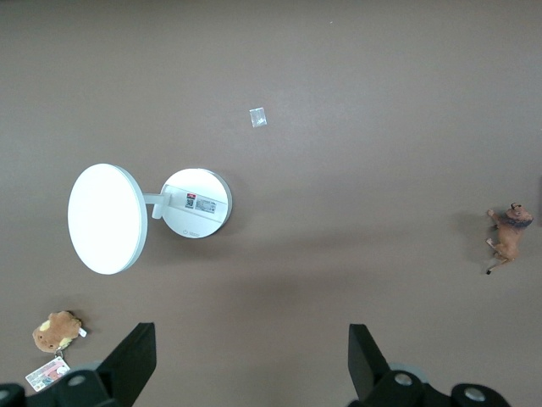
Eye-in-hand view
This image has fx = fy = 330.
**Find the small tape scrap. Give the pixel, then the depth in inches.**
258,119, 22 in

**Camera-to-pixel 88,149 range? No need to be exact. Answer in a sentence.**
I'd estimate 23 in.

